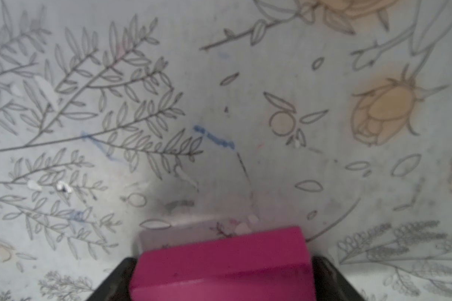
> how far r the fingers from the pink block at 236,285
13 millimetres
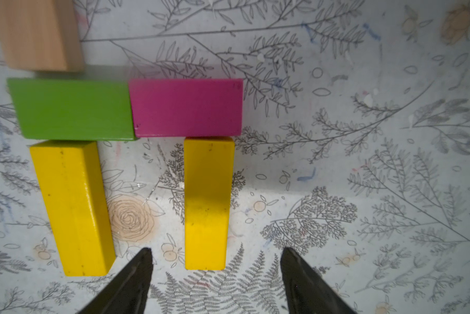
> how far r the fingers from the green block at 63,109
111 millimetres
